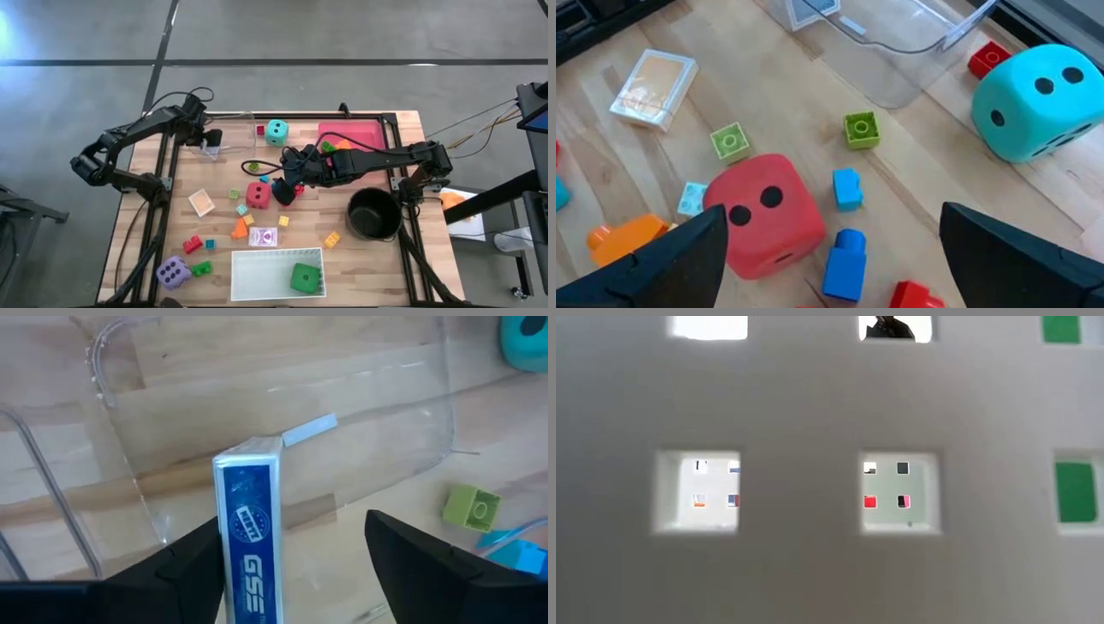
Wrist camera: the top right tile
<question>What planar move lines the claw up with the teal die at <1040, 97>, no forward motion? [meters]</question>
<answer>0.182 m right, 0.003 m up.</answer>
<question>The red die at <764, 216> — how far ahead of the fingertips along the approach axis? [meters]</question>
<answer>0.146 m.</answer>
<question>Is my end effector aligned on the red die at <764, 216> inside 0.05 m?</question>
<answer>No.</answer>
